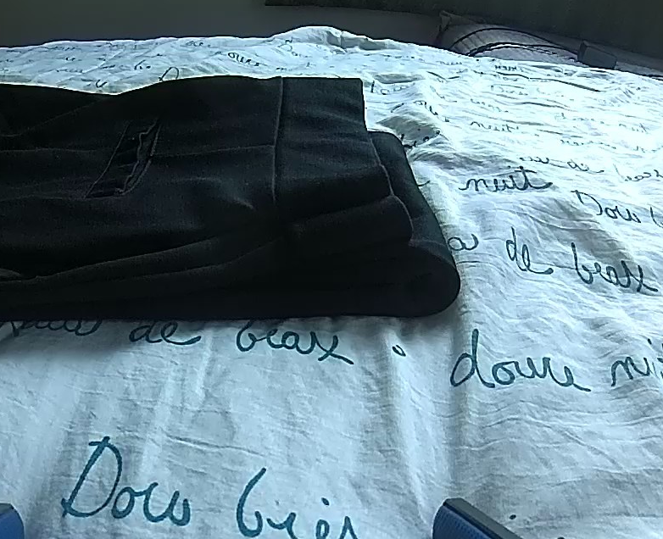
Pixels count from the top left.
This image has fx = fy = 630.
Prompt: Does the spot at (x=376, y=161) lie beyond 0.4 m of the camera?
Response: No.

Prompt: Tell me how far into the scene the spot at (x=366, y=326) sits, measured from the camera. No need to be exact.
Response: 0.18 m.

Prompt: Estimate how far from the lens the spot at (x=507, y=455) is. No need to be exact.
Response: 0.14 m.

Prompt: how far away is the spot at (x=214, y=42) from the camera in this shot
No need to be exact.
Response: 0.60 m.

